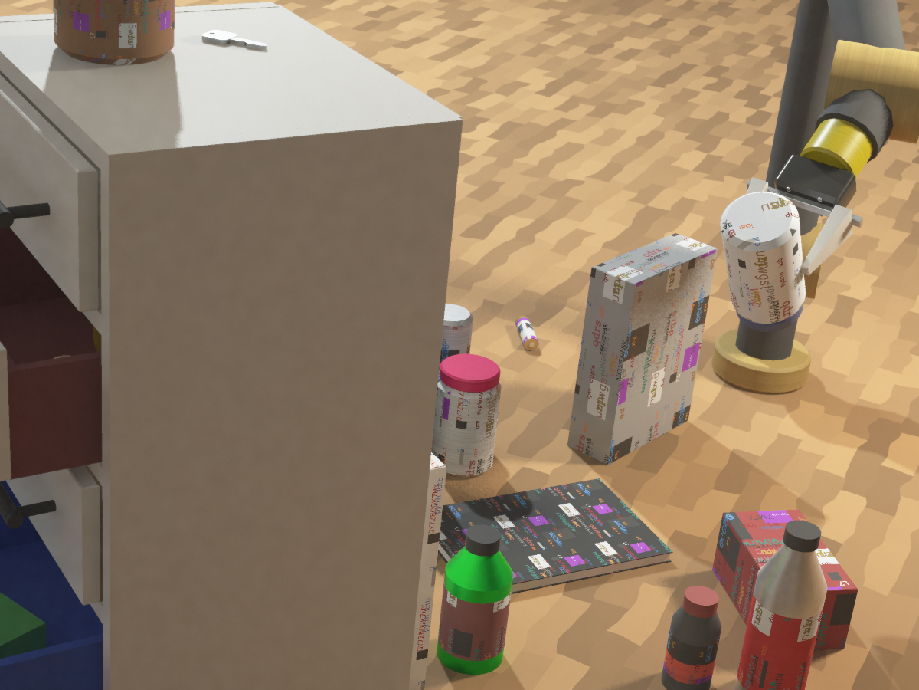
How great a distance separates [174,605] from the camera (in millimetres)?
1105

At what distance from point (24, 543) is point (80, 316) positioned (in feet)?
0.729

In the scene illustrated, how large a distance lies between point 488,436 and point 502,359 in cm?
29.3

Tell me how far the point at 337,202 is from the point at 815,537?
1.846 ft

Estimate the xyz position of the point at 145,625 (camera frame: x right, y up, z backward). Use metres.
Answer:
(-0.211, -0.188, -1.099)

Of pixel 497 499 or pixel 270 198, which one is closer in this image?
pixel 270 198

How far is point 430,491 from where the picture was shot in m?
1.320

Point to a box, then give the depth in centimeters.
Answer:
[640,346], 175.8 centimeters

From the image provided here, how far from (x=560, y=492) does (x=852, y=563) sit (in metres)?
0.305

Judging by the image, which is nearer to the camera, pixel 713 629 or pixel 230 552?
pixel 230 552

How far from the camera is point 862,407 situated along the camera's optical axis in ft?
6.499

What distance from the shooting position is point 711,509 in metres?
1.732

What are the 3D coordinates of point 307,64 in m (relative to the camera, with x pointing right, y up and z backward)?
(-0.106, 0.196, -1.140)

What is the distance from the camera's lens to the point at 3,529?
132.2 cm

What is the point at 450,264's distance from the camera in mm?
2264

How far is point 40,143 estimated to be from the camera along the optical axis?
1.013 m

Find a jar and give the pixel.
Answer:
(466,414)

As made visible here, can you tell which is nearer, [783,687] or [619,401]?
[783,687]

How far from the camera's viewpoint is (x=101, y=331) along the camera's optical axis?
100.3 cm
